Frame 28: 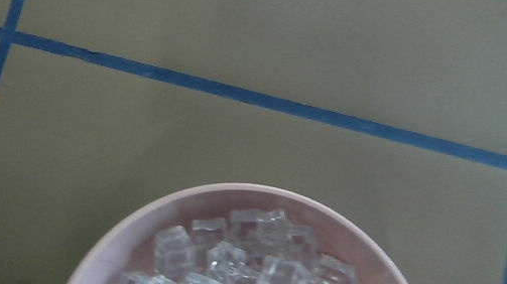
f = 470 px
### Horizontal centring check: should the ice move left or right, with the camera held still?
right

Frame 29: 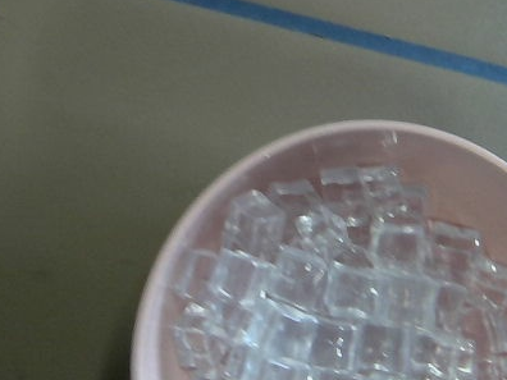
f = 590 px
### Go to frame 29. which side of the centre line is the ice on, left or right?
right

